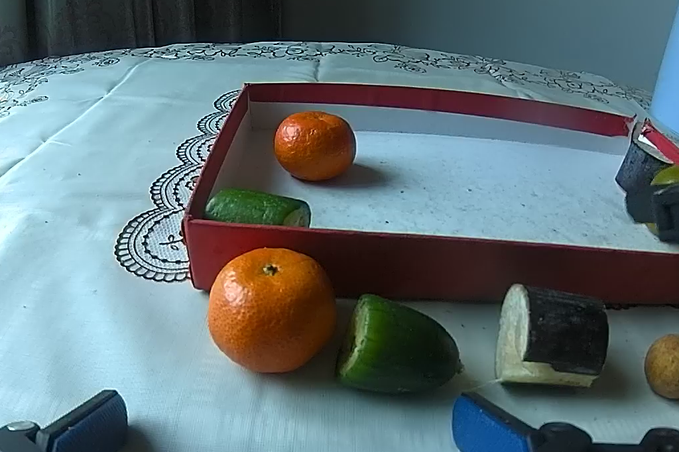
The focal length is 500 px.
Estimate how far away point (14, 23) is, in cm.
60.1
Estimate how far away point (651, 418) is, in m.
0.142
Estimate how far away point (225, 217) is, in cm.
18.8
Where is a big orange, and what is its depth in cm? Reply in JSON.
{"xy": [272, 310], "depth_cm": 14.9}
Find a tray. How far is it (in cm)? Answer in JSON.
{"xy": [464, 197], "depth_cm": 25.9}
